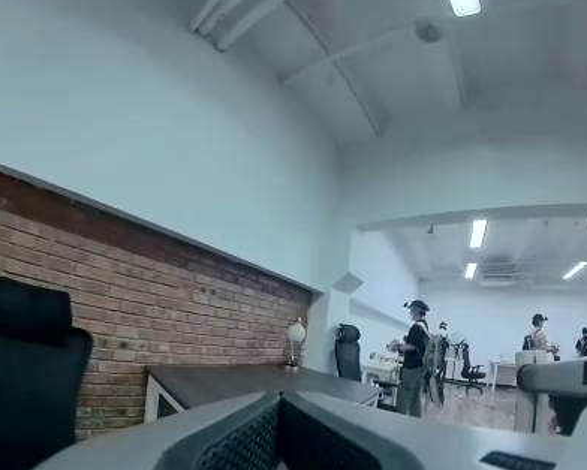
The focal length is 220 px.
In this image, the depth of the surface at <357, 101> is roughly 202.4 cm.
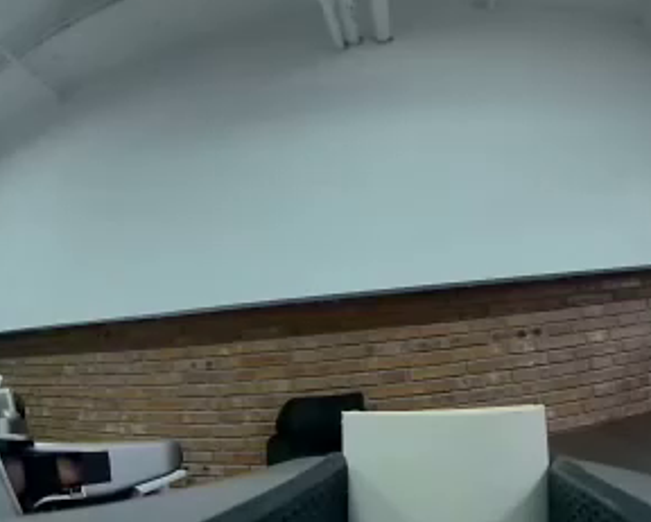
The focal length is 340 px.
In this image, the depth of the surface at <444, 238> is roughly 128.4 cm.
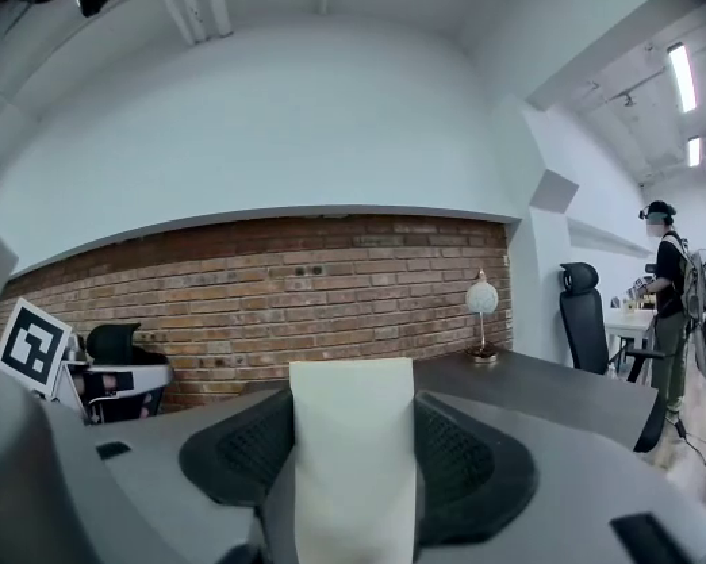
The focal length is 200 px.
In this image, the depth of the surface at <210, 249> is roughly 76.5 cm.
